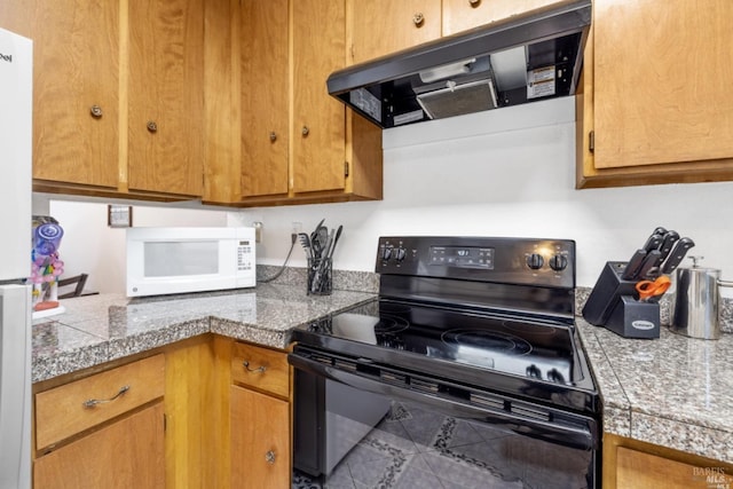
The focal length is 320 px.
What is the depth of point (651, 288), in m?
0.896
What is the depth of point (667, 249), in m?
0.869
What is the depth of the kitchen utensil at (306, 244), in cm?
152.7
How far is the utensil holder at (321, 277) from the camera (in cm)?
149.7
